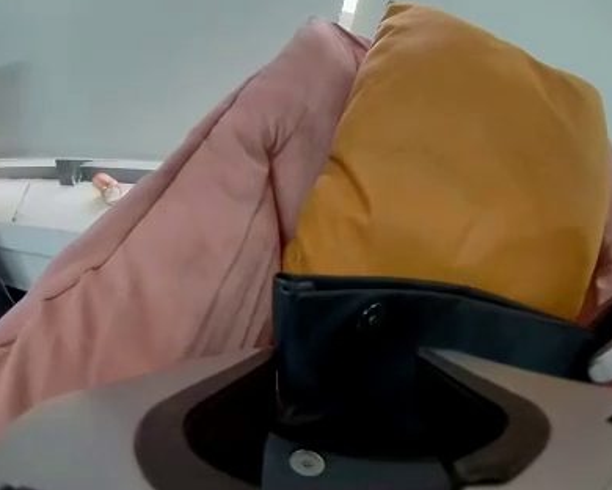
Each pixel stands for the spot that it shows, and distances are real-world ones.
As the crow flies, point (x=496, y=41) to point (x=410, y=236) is 11.4 inches.
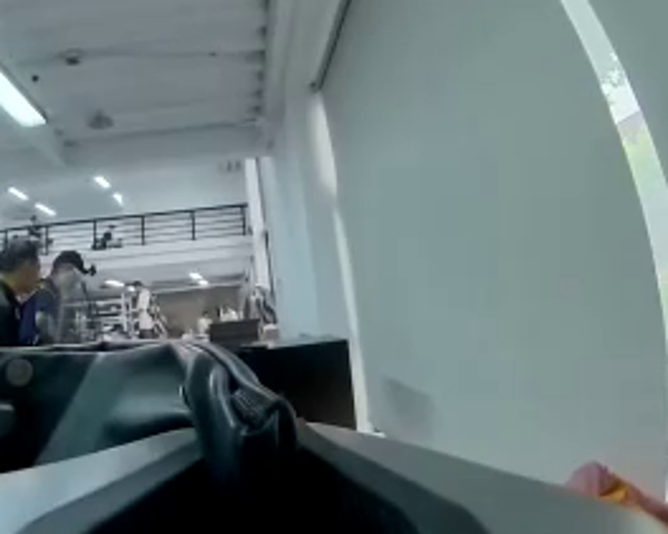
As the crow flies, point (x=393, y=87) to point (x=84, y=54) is 76.5 inches.
